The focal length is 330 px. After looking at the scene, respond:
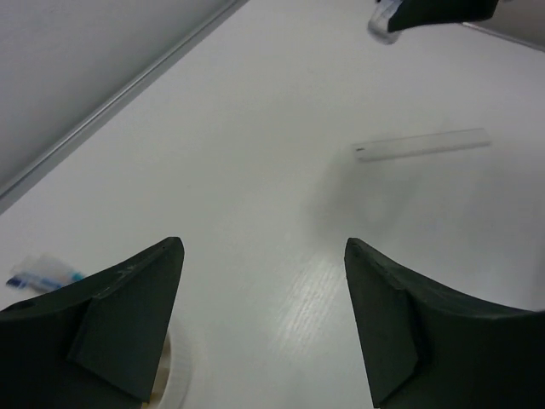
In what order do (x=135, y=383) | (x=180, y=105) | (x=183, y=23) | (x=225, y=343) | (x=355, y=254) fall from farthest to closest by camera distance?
(x=183, y=23)
(x=180, y=105)
(x=225, y=343)
(x=355, y=254)
(x=135, y=383)

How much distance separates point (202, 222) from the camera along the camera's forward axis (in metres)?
0.428

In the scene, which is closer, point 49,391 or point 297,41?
point 49,391

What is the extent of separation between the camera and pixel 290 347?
1.170ft

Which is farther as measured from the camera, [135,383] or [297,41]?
[297,41]

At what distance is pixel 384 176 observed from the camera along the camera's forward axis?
46.2cm

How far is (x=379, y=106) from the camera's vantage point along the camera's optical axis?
0.527 metres

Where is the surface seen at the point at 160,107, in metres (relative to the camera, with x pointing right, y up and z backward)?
(-0.182, 0.161, -0.526)

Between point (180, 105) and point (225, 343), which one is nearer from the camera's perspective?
point (225, 343)

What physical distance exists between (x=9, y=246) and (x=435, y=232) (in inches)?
21.16

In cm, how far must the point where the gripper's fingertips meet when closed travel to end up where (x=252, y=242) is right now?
26.8

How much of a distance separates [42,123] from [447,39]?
0.706m

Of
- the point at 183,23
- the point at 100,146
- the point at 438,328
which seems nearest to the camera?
the point at 438,328

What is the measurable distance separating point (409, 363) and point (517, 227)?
0.445 meters

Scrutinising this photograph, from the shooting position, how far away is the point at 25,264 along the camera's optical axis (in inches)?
15.80

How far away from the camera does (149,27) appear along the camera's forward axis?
1.910ft

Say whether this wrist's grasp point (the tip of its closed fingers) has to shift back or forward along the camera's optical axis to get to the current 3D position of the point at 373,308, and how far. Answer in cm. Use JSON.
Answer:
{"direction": "back", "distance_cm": 4.2}

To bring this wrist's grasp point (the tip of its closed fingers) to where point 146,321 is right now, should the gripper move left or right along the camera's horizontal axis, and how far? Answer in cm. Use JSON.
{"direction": "left", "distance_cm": 3.7}

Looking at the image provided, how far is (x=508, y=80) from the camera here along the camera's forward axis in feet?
1.827

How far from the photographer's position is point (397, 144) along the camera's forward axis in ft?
1.607

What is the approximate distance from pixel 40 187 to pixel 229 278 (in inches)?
11.76

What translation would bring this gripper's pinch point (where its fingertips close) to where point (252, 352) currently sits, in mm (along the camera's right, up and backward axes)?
(-18, -137, -205)

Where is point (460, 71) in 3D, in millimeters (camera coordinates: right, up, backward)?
(321, 238, -569)

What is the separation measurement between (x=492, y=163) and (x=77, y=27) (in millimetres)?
633

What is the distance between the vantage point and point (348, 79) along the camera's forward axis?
55.7 cm

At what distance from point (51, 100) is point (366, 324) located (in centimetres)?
56.4

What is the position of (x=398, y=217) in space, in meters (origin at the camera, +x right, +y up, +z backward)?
(0.160, -0.011, -0.431)
